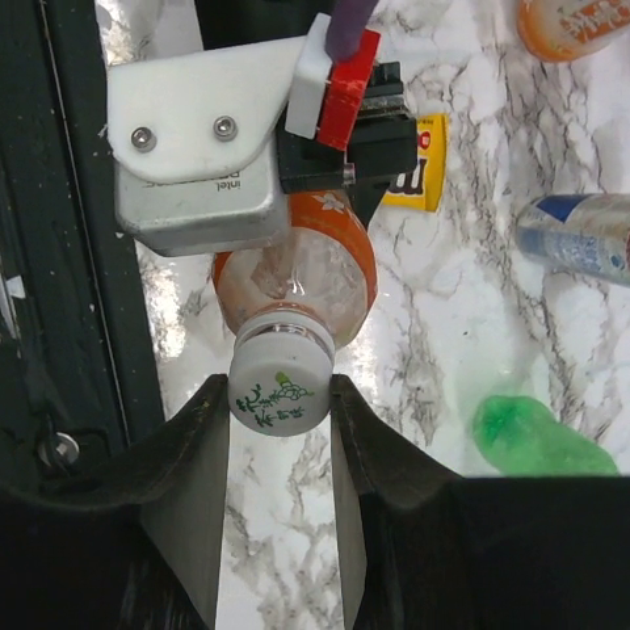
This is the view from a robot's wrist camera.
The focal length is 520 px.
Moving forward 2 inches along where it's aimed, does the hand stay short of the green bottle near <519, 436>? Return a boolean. True
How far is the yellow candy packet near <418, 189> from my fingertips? 10.0 inches.
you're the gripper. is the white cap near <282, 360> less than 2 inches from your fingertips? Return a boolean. True
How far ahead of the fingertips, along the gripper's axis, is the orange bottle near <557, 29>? 9.8 inches.
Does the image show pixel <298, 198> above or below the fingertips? Above.
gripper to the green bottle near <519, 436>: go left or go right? Right.
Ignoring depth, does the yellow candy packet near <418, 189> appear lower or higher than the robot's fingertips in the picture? Higher.
